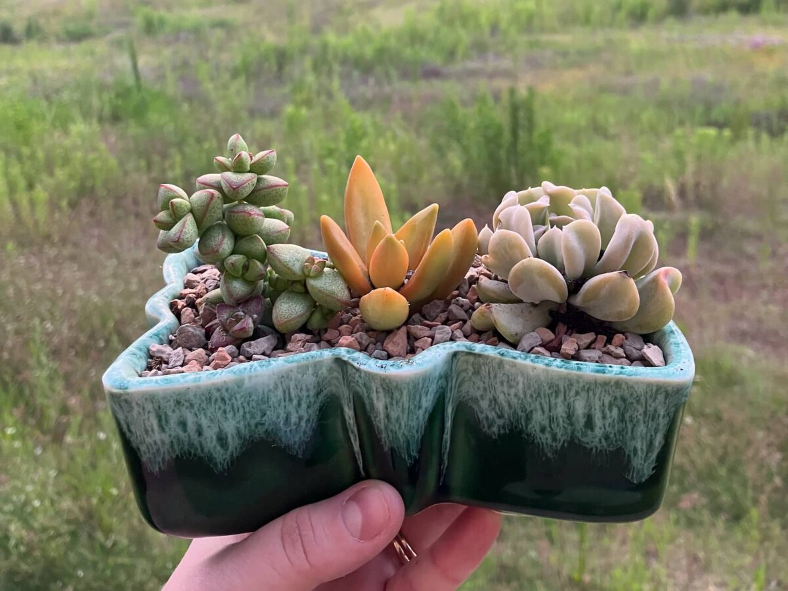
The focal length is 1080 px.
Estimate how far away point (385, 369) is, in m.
0.324
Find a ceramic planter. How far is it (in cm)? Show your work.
Pixel: (396, 429)
Endpoints: (117, 425), (675, 429)
Size in pixels = √((675 − 117)² + (429 − 425)²) = 558 px
True size ≈ 17.4 cm
Depth = focal length × true size / size in pixels = 1080 × 17.4 / 558 = 33.7 cm
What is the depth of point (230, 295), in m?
0.354
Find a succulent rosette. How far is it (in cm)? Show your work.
Pixel: (572, 262)
Endpoints: (479, 249), (681, 276)
Size in pixels = √((681 − 479)² + (276 − 249)²) = 204 px
True size ≈ 6.4 cm
Depth = focal length × true size / size in pixels = 1080 × 6.4 / 204 = 33.9 cm
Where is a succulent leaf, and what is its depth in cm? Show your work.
Pixel: (363, 205)
Endpoints: (360, 156), (365, 259)
Size in pixels = √((365 − 360)² + (259 − 156)²) = 103 px
True size ≈ 3.6 cm
Depth = focal length × true size / size in pixels = 1080 × 3.6 / 103 = 37.7 cm
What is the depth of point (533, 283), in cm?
33.2
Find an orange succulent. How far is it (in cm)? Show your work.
Pixel: (394, 252)
Endpoints: (323, 216), (448, 295)
Size in pixels = √((448 − 323)² + (295 − 216)²) = 148 px
True size ≈ 4.9 cm
Depth = focal length × true size / size in pixels = 1080 × 4.9 / 148 = 35.8 cm
